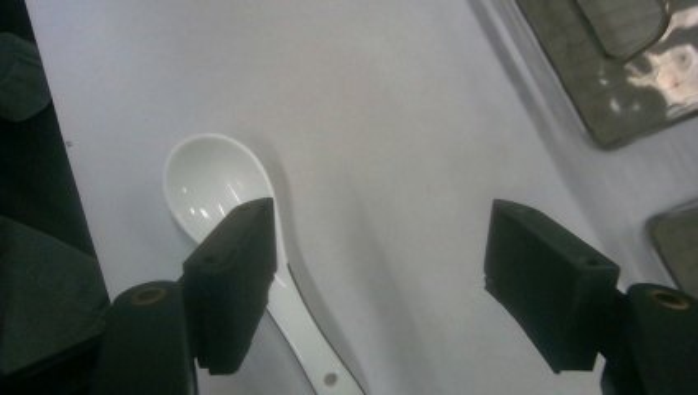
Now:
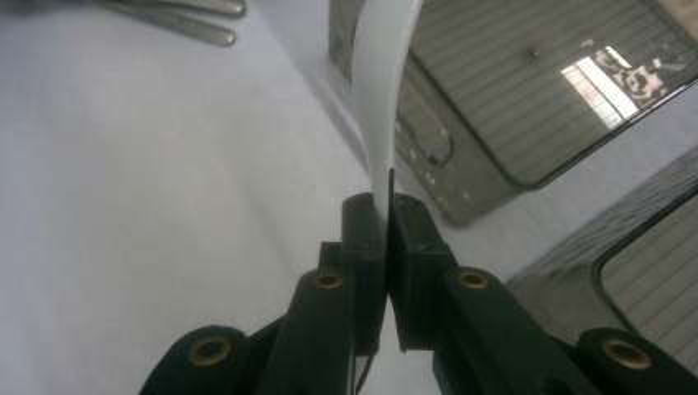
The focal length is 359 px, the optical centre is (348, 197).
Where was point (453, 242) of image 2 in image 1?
[595, 165]
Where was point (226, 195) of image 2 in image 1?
[348, 73]
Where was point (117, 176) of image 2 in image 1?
[230, 35]
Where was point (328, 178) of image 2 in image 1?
[462, 73]
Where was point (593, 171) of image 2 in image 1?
out of view
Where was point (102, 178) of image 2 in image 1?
[214, 34]
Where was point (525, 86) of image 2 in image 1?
out of view
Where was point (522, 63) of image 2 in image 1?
out of view
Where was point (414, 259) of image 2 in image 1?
on the gripper
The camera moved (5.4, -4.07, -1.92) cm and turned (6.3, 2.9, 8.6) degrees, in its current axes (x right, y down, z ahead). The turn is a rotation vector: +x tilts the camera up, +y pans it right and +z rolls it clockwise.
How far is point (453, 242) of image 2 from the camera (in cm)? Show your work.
Same point in image 1: (595, 165)
Lens distortion: small
With the camera's turn undone = (595, 165) rotated by (-6.3, -2.9, -8.6) degrees = (563, 171)
Disparity in x = 563 - 453 = 110 px
Pixels from centre = 563 - 348 = 215 px
Depth = (focal length · move right - pixels from centre · move ahead) / disparity = (359 · 5.4 - 215 · (-1.92)) / 110 = (1938.6 - (-412.8)) / 110 = 2351.4 / 110 = 21.4 cm
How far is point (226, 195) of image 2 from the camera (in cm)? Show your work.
Same point in image 1: (348, 73)
Lens distortion: small
With the camera's turn undone = (348, 73) rotated by (-6.3, -2.9, -8.6) degrees = (315, 118)
Disparity in x = 315 - 226 = 89 px
Pixels from centre = 315 - 348 = -33 px
Depth = (focal length · move right - pixels from centre · move ahead) / disparity = (359 · 5.4 - (-33) · (-1.92)) / 89 = (1938.6 - 63.36) / 89 = 1875.24 / 89 = 21.1 cm
